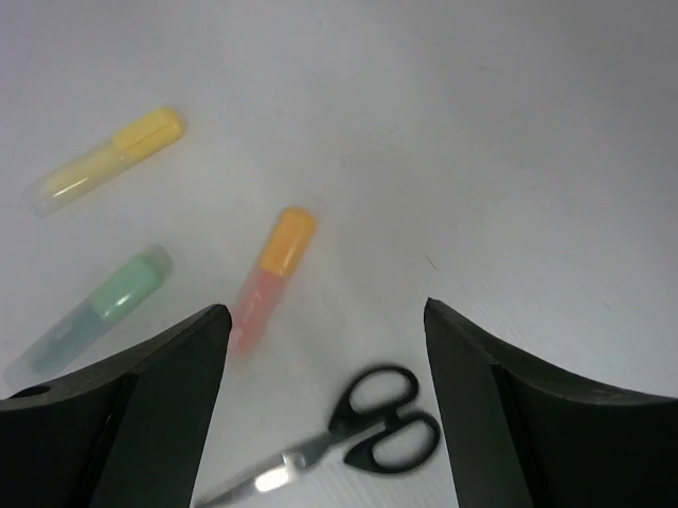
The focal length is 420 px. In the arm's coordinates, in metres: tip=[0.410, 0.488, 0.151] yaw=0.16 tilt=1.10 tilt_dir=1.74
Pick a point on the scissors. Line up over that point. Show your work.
Scissors: pixel (356, 431)
Spot straight below the gripper: (338, 329)
Offset right in the picture ~ 0.010 m
Offset up in the picture ~ -0.061 m
Picture right, in the arm's axes = (cos(yaw), sin(yaw)) = (cos(0.16), sin(0.16)) = (0.987, 0.159)
Picture up, in the arm's axes = (-sin(yaw), cos(yaw)) = (-0.159, 0.987)
Move = offset right * picture right + offset up * picture up = 0.010 * (0.987, 0.159) + (-0.061) * (-0.159, 0.987) = (0.020, -0.059) m
Target = tip + move = (0.410, 0.488) + (0.020, -0.059) = (0.430, 0.429) m
Distance to move = sqrt(0.020**2 + (-0.059)**2) = 0.062 m
Lined up before the move (within 0.02 m)? 0.062 >= 0.02, so no
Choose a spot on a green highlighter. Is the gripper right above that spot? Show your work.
Green highlighter: pixel (138, 279)
Spot straight below the gripper: (338, 329)
Offset right in the picture ~ -0.129 m
Offset up in the picture ~ 0.033 m
Picture right, in the arm's axes = (cos(yaw), sin(yaw)) = (cos(0.16), sin(0.16)) = (0.987, 0.159)
Picture up, in the arm's axes = (-sin(yaw), cos(yaw)) = (-0.159, 0.987)
Move = offset right * picture right + offset up * picture up = -0.129 * (0.987, 0.159) + 0.033 * (-0.159, 0.987) = (-0.133, 0.012) m
Target = tip + move = (0.410, 0.488) + (-0.133, 0.012) = (0.277, 0.500) m
Distance to move = sqrt((-0.133)**2 + 0.012**2) = 0.134 m
Lined up (within 0.02 m)? 0.134 >= 0.02, so no
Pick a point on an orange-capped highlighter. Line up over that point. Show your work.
Orange-capped highlighter: pixel (292, 233)
Spot straight below the gripper: (338, 329)
Offset right in the picture ~ -0.028 m
Offset up in the picture ~ 0.062 m
Picture right, in the arm's axes = (cos(yaw), sin(yaw)) = (cos(0.16), sin(0.16)) = (0.987, 0.159)
Picture up, in the arm's axes = (-sin(yaw), cos(yaw)) = (-0.159, 0.987)
Move = offset right * picture right + offset up * picture up = -0.028 * (0.987, 0.159) + 0.062 * (-0.159, 0.987) = (-0.037, 0.057) m
Target = tip + move = (0.410, 0.488) + (-0.037, 0.057) = (0.373, 0.545) m
Distance to move = sqrt((-0.037)**2 + 0.057**2) = 0.068 m
Lined up before the move (within 0.02 m)? 0.068 >= 0.02, so no
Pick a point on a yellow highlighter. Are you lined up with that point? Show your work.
Yellow highlighter: pixel (159, 129)
Spot straight below the gripper: (338, 329)
Offset right in the picture ~ -0.123 m
Offset up in the picture ~ 0.139 m
Picture right, in the arm's axes = (cos(yaw), sin(yaw)) = (cos(0.16), sin(0.16)) = (0.987, 0.159)
Picture up, in the arm's axes = (-sin(yaw), cos(yaw)) = (-0.159, 0.987)
Move = offset right * picture right + offset up * picture up = -0.123 * (0.987, 0.159) + 0.139 * (-0.159, 0.987) = (-0.144, 0.118) m
Target = tip + move = (0.410, 0.488) + (-0.144, 0.118) = (0.266, 0.606) m
Distance to move = sqrt((-0.144)**2 + 0.118**2) = 0.186 m
Lined up (within 0.02 m)? 0.186 >= 0.02, so no
